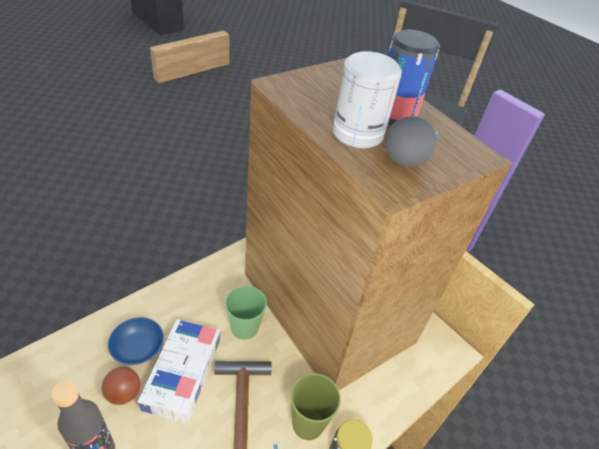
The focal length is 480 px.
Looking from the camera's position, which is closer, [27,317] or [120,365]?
[120,365]

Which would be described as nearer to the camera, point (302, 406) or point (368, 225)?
point (368, 225)

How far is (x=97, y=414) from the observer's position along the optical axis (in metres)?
0.724

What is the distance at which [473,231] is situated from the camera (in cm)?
78.0

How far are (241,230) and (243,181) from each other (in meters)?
0.340

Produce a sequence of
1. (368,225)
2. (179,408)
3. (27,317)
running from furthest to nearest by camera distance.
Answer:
(27,317) > (179,408) > (368,225)

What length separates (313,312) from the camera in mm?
869

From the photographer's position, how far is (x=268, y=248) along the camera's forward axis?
94.6 centimetres

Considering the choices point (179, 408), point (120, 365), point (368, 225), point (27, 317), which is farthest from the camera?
point (27, 317)

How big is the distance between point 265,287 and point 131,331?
28.6cm

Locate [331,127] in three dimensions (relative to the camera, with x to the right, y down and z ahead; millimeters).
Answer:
(47, -142, 702)

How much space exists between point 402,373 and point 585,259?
69.17 inches

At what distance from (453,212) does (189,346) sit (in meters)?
0.559

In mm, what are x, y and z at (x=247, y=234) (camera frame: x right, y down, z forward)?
(-110, 21, 1016)

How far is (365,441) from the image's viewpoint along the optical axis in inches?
30.82

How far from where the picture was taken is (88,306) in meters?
1.843

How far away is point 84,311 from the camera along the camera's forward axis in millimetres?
1825

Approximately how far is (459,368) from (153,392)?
2.012 ft

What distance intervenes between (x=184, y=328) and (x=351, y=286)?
40.4 centimetres

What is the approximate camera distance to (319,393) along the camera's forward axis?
0.869m

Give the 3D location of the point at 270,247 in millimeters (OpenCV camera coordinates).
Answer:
(-55, 44, 932)

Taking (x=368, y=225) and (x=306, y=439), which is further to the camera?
(x=306, y=439)

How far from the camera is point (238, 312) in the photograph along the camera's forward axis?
3.349 ft
